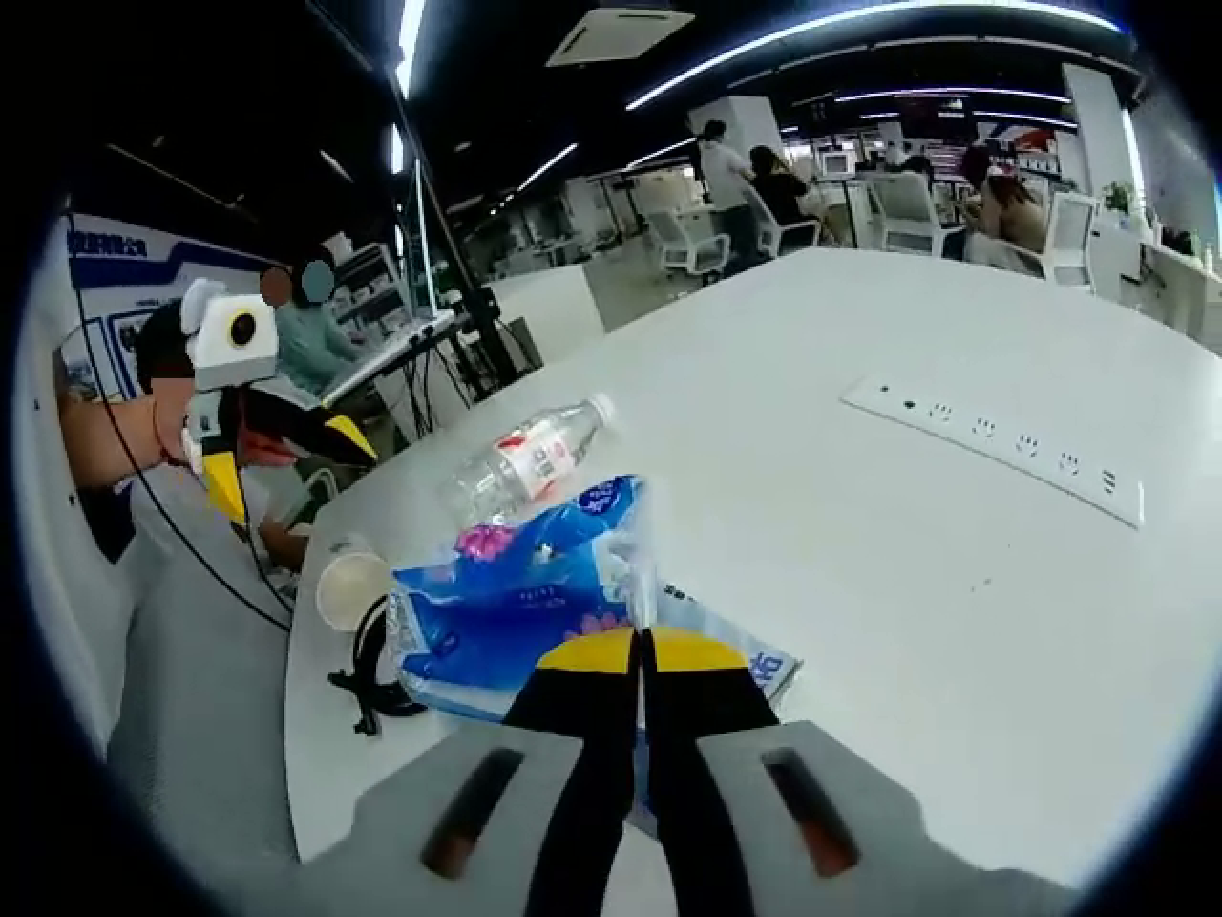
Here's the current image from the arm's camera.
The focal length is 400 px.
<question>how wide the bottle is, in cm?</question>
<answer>5.6 centimetres wide.</answer>
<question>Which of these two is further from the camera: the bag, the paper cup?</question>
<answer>The paper cup, I'd say.</answer>
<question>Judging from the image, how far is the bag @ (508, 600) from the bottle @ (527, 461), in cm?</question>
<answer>About 19.0 centimetres apart.</answer>
